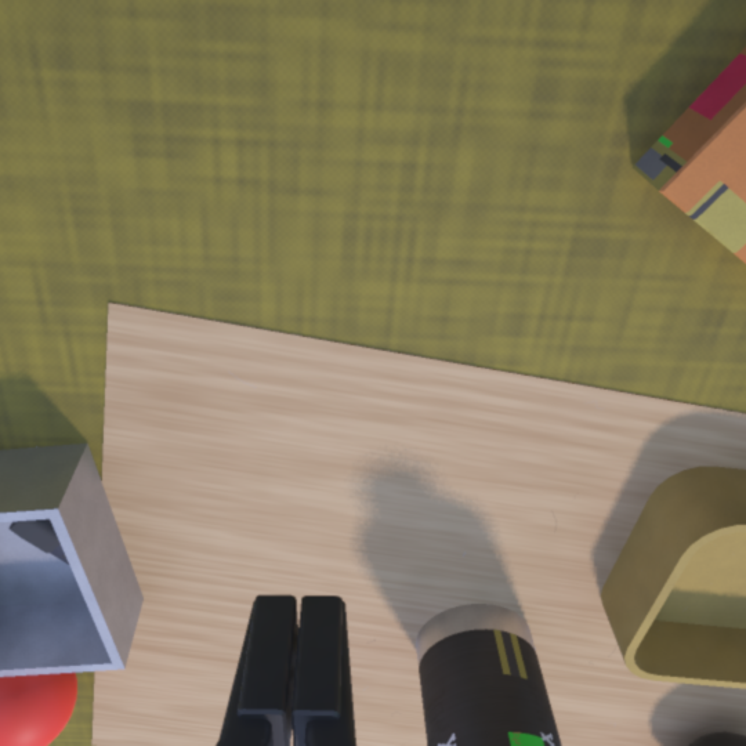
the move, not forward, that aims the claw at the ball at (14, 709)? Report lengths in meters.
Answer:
Approximately 0.143 m to the left and 0.193 m down.
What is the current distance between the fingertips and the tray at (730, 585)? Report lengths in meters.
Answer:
0.297 m.
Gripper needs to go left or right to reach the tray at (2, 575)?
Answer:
Confirmed: left.
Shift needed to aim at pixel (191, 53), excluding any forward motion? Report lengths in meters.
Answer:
The move is 0.042 m to the left and 0.081 m up.
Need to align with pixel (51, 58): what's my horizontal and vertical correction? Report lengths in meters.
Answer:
Translate 0.085 m to the left and 0.079 m up.
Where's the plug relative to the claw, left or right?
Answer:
Looks like left.
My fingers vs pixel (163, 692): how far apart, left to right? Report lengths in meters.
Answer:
0.093 m to the left, more or less.
